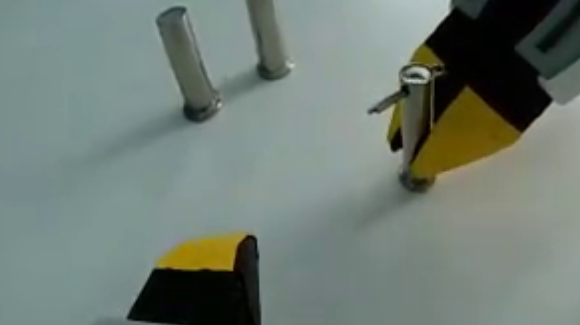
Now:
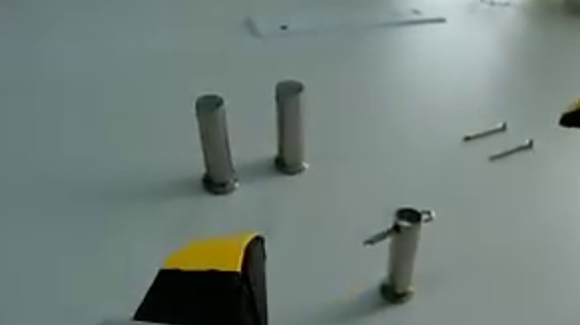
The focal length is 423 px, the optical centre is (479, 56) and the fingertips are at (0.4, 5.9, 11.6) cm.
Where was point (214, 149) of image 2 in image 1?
[188, 72]
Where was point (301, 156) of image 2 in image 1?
[284, 56]
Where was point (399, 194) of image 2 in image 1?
[399, 69]
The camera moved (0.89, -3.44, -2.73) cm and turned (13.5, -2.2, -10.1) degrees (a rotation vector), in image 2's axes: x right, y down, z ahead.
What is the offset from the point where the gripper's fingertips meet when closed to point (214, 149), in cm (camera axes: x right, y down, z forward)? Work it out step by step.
In image 1: (188, 72)
Lens distortion: too large to triangulate
Estimated depth ≈ 22.1 cm
Right of the camera ≈ -16.5 cm
Down from the camera ≈ 5.8 cm
From the fingertips = (right, down, depth) - fingertips = (-16.5, 5.8, 22.1) - (0.4, 5.9, 11.6) = (-16.9, -0.1, 10.5) cm
If I closed now, would that point be between the fingertips? no
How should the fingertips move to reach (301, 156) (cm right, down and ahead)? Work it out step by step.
In image 1: (284, 56)
Lens distortion: too large to triangulate
Estimated depth ≈ 27.5 cm
Right of the camera ≈ -12.6 cm
Down from the camera ≈ 7.1 cm
From the fingertips = (right, down, depth) - fingertips = (-12.6, 7.1, 27.5) - (0.4, 5.9, 11.6) = (-13.0, 1.2, 15.9) cm
If I closed now, would that point be between the fingertips? no
